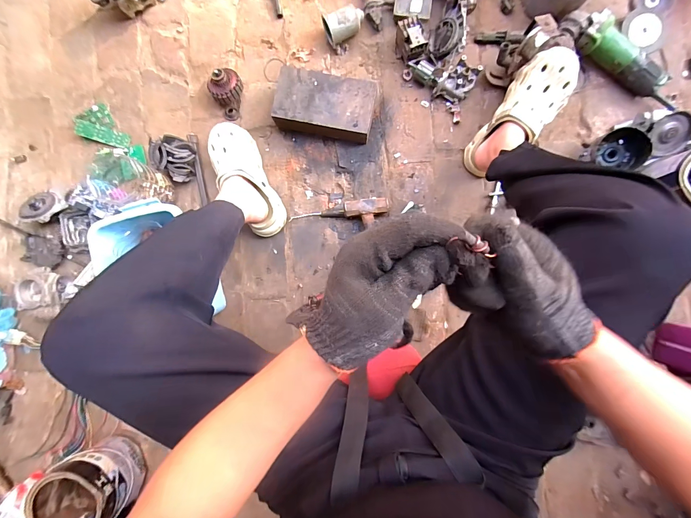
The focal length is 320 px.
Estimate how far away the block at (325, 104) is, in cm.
73.3
